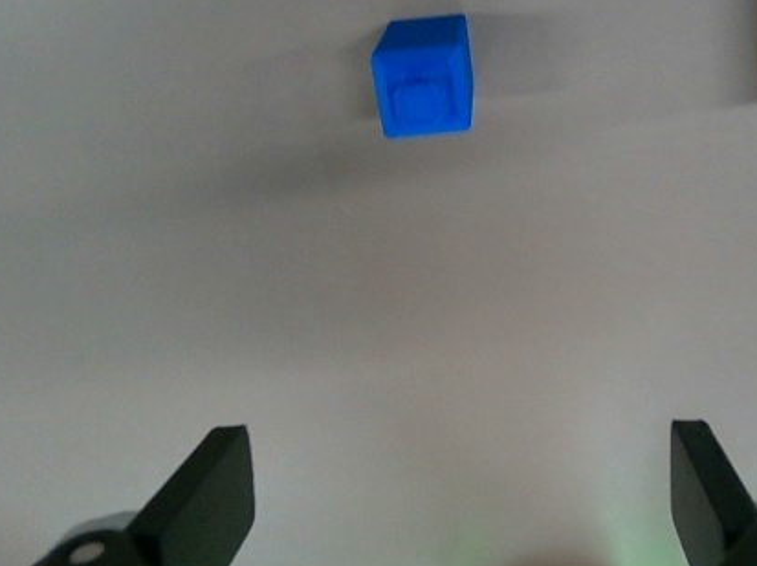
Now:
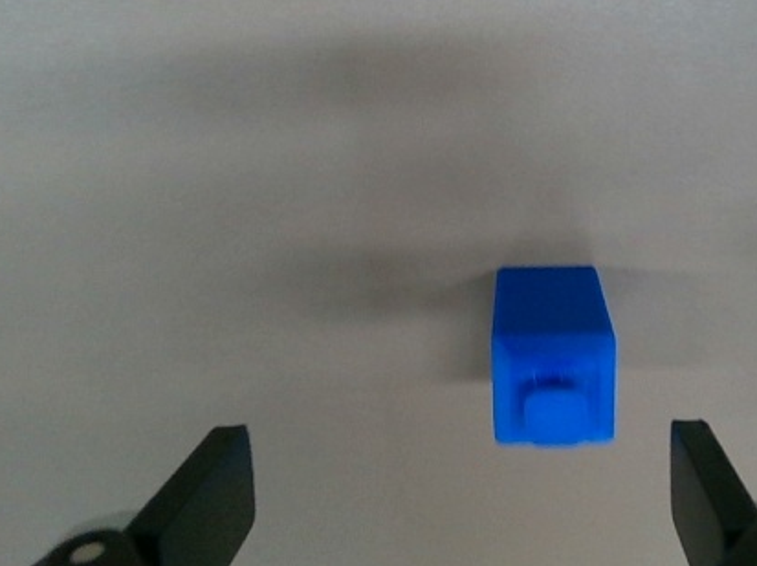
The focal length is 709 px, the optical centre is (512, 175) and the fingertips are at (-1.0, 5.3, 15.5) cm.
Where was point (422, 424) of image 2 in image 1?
[346, 154]
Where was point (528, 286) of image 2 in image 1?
[408, 27]
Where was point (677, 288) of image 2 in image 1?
[530, 27]
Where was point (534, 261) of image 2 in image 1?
[417, 13]
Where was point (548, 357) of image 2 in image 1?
[413, 65]
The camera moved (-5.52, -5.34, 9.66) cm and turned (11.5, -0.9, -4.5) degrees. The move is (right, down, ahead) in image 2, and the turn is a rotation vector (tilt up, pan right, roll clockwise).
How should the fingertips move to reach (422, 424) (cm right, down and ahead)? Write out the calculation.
Match in image 1: (346, 154)
Lens distortion: small
Without the rotation = (346, 154) rotated by (-11.5, 0.9, 4.5) degrees = (352, 284)
Disparity in y = 284 − 424 = -140 px
Pixels from centre = 284 − 175 = 109 px
Depth = (focal length × move down − pixels from centre × move ahead) / disparity = (709 × (-5.34) − 109 × 9.66) / (-140) = (-3786.06 − 1052.94) / (-140) = -4839 / (-140) = 34.6 cm
Right of the camera = (x − centre x) × depth / focal length = (422 − 512) × 34.6 / 709 = -4.4 cm
Down from the camera = (y − centre y) × depth / focal length = (424 − 175) × 34.6 / 709 = 12.2 cm
From the fingertips = (right, down, depth) − fingertips = (-4.4, 12.2, 34.6) − (-1.0, 5.3, 15.5) = (-3.4, 6.9, 19.1) cm
Would the fingertips close on that exact spot? no
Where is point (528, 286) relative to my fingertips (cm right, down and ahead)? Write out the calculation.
Match in image 1: (408, 27)
Lens distortion: small
Without the rotation = (408, 27) rotated by (-11.5, 0.9, 4.5) degrees = (428, 164)
Disparity in y = 164 − 286 = -122 px
Pixels from centre = 164 − 175 = -11 px
Depth = (focal length × move down − pixels from centre × move ahead) / disparity = (709 × (-5.34) − (-11) × 9.66) / (-122) = (-3786.06 − (-106.26)) / (-122) = -3679.8 / (-122) = 30.2 cm
Right of the camera = (x − centre x) × depth / focal length = (528 − 512) × 30.2 / 709 = 0.7 cm
Down from the camera = (y − centre y) × depth / focal length = (286 − 175) × 30.2 / 709 = 4.7 cm
From the fingertips = (right, down, depth) − fingertips = (0.7, 4.7, 30.2) − (-1.0, 5.3, 15.5) = (1.7, -0.6, 14.7) cm
Would the fingertips close on that exact spot? no
